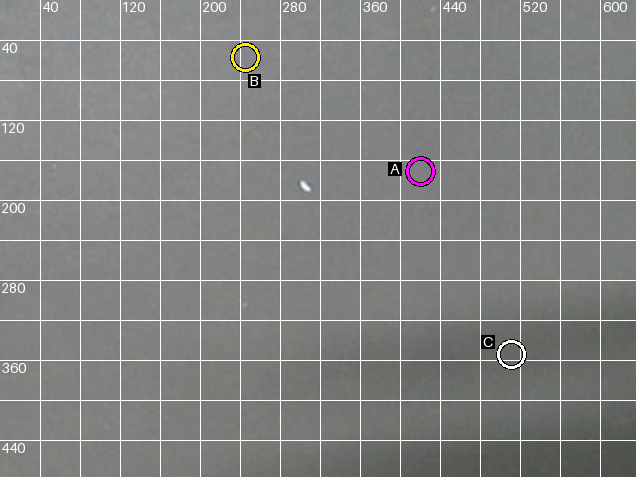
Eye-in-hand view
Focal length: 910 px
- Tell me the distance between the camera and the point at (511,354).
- ~52.1 centimetres
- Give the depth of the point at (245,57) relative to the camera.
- ~49.7 centimetres
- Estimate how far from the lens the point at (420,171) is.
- ~50.9 centimetres
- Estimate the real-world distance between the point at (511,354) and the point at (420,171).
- ~11.7 centimetres
